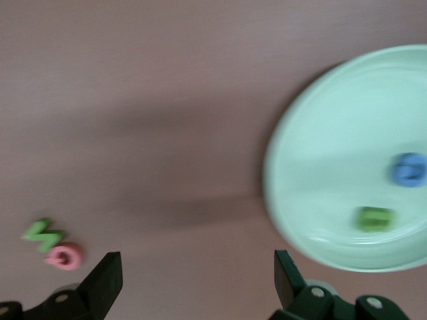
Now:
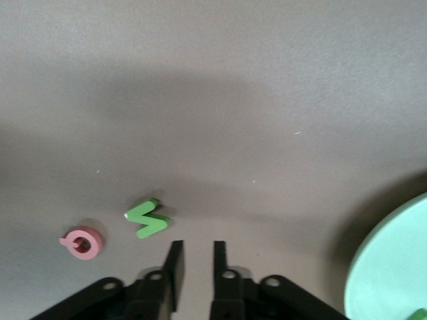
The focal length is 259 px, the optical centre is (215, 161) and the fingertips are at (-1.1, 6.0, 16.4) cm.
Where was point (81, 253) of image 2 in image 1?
[67, 265]
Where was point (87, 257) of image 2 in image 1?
[73, 267]
